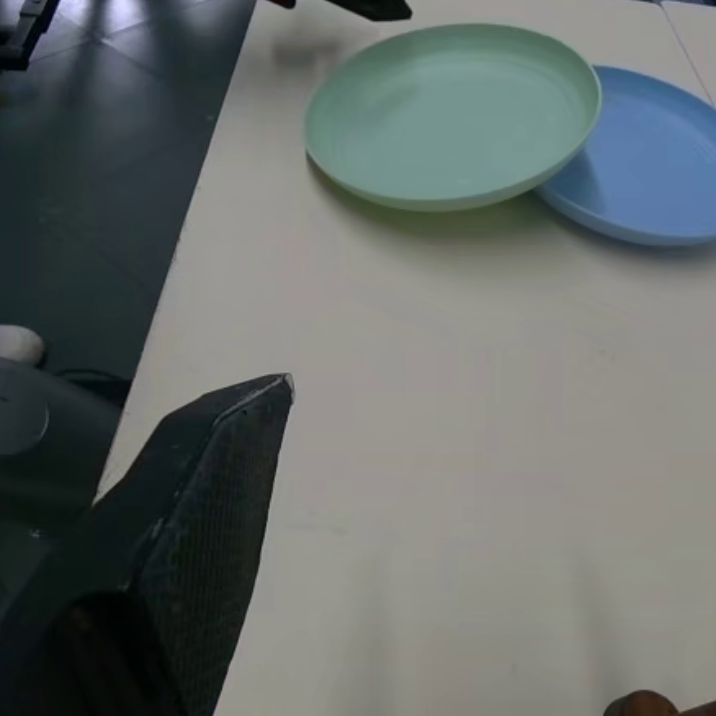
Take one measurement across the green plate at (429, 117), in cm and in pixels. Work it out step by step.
Physical span ≈ 18.7 cm
Opposite edges: (306, 117), (595, 117)
Span in the image = 595 − 306 = 289 px
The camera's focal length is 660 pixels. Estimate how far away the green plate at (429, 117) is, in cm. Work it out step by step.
Distance from the camera = focal length × physical span ÷ span in the image = 660 × 18.7 ÷ 289 = 42.7 cm
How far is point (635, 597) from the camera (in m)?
0.276
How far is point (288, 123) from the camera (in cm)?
45.2
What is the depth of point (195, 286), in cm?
35.2
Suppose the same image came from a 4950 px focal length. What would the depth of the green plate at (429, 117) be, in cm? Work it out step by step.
Distance from the camera = focal length × physical span ÷ span in the image = 4950 × 18.7 ÷ 289 = 320.3 cm
